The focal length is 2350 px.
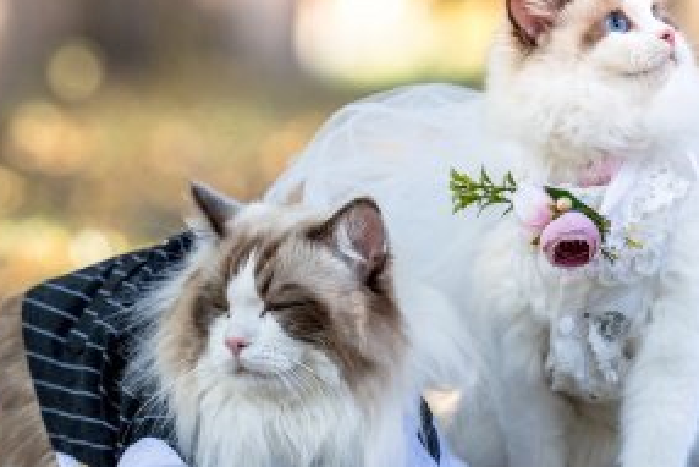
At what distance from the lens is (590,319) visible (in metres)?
6.04

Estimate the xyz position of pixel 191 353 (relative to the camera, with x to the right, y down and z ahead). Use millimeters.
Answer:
(-398, 303, 5982)

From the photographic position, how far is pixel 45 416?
6367mm

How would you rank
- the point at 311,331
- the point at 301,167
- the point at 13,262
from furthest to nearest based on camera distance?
1. the point at 13,262
2. the point at 301,167
3. the point at 311,331

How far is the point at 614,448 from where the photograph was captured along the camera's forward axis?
6.34 metres

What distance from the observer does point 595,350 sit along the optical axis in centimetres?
603

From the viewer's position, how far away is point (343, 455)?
235 inches

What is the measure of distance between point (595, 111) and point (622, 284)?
1.47 feet

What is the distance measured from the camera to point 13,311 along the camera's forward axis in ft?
22.0

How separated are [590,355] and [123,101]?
1960cm

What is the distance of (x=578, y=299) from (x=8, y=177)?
1087 centimetres

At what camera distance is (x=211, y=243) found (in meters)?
6.12

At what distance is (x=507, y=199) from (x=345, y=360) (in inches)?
24.3

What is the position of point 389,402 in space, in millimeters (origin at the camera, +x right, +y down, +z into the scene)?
(102, 426, 5956)

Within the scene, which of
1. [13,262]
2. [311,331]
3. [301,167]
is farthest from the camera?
[13,262]

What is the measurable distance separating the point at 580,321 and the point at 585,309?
0.03m

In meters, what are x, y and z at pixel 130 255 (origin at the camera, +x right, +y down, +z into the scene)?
(-0.63, 0.06, 6.83)

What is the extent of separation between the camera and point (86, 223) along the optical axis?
558 inches

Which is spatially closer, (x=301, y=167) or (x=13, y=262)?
(x=301, y=167)

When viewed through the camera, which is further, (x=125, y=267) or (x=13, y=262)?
(x=13, y=262)

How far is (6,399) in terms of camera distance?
661 centimetres

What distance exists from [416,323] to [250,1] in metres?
28.5
